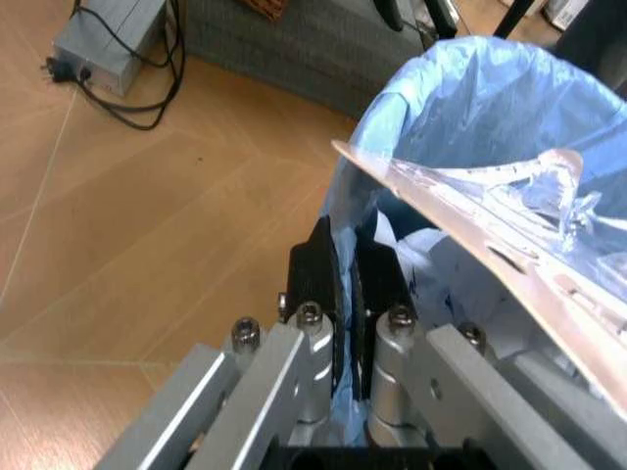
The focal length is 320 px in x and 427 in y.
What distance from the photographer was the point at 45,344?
476mm

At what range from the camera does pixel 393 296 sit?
0.312 feet

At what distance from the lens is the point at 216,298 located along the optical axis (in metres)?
0.60

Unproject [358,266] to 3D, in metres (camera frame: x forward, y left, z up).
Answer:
(0.104, -0.016, -0.007)

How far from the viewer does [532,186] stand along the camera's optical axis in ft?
0.56

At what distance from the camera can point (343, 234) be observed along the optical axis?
11.9 cm

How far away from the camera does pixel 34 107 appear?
0.61 meters

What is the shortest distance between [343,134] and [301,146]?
0.16m

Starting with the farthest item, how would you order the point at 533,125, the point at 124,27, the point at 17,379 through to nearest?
the point at 124,27 → the point at 17,379 → the point at 533,125

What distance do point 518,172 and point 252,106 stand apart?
2.503ft

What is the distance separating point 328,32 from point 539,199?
0.87 metres

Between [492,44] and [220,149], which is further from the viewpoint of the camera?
[220,149]

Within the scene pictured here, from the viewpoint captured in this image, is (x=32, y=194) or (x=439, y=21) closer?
(x=32, y=194)

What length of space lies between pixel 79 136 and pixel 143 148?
114 mm

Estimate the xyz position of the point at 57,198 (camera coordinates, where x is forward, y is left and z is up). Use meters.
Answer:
(0.564, 0.452, 0.053)

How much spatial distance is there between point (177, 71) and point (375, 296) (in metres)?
0.84

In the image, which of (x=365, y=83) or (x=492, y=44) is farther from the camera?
(x=365, y=83)

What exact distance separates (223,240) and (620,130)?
1.979ft

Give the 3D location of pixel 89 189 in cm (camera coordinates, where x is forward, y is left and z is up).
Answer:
(59.1, 41.3, 6.7)

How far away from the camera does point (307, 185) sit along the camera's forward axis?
0.81 meters

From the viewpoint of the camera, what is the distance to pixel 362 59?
3.069 feet

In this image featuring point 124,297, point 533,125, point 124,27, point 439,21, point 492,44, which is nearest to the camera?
point 492,44

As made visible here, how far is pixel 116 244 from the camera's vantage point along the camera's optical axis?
572 millimetres
